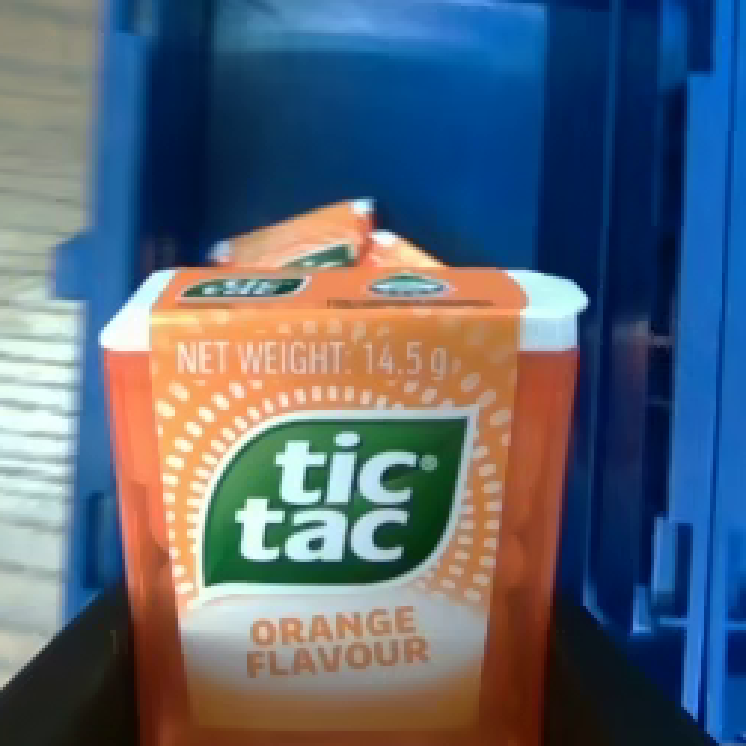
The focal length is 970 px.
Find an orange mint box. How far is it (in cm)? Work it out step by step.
Pixel: (337, 399)
Endpoints: (126, 543), (554, 543)
Size in pixels = 554 - 126 = 428 px
True size ~ 3.4 cm
Depth = focal length * true size / size in pixels = 970 * 3.4 / 428 = 7.7 cm
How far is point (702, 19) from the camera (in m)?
0.16
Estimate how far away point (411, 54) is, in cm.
23.3
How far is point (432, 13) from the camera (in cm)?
23.4
